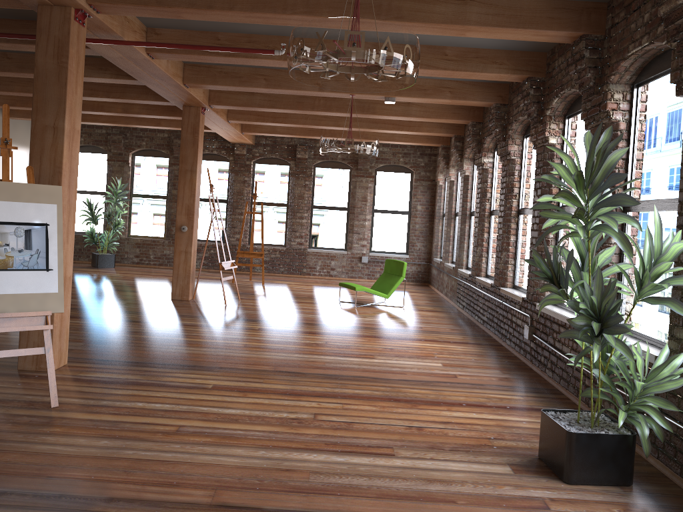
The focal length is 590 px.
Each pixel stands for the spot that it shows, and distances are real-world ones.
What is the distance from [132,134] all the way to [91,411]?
11.1 metres

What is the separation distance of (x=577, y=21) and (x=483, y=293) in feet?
14.9

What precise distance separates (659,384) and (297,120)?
8.36 meters

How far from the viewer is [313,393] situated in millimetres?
4887

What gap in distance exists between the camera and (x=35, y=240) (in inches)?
168

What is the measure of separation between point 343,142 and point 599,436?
16.3ft

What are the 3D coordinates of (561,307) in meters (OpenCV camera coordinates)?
(2.24, 0.80, 6.02)

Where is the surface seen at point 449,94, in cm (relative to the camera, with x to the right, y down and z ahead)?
(144, -179, 785)

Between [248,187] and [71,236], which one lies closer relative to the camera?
[71,236]

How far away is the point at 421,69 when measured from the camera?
6399 millimetres

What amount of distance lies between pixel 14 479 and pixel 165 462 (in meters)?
0.76

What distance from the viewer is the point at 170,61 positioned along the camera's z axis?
729cm

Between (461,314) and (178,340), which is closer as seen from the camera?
(178,340)

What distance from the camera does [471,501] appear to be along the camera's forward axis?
3139 millimetres

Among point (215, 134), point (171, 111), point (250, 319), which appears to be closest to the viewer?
point (250, 319)

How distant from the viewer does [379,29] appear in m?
3.23

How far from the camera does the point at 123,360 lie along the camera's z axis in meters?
5.53

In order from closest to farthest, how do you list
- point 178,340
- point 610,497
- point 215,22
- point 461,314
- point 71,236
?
point 610,497 < point 71,236 < point 215,22 < point 178,340 < point 461,314

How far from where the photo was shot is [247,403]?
14.8 ft

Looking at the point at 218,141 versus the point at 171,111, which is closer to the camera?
the point at 171,111

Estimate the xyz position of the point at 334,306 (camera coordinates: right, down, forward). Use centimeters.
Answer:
(-12, 129, 981)

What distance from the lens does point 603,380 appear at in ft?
11.6

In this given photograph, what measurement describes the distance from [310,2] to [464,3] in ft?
4.21
